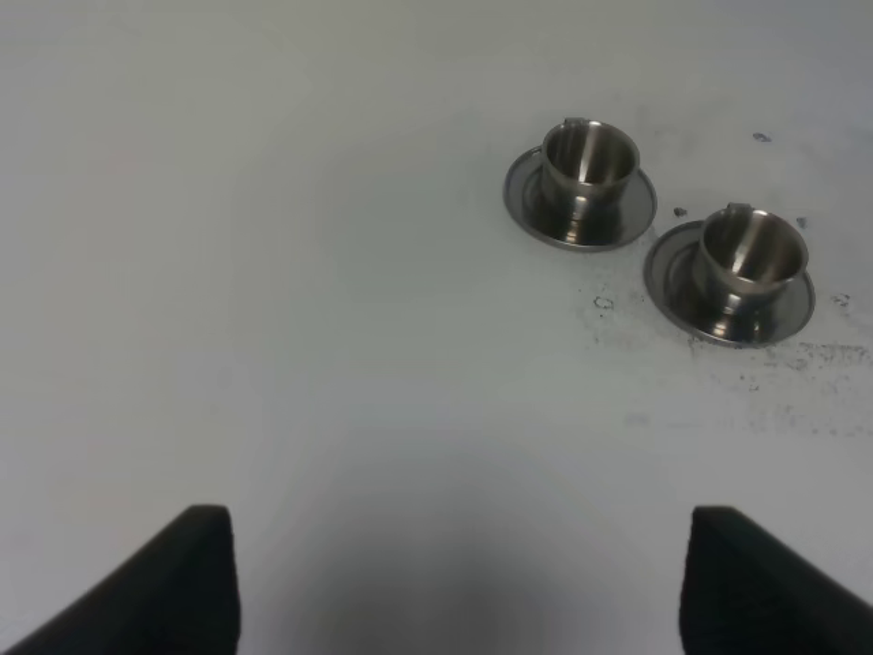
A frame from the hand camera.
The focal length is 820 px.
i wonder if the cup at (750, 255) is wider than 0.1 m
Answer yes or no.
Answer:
No.
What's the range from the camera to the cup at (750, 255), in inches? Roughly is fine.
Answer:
18 in.
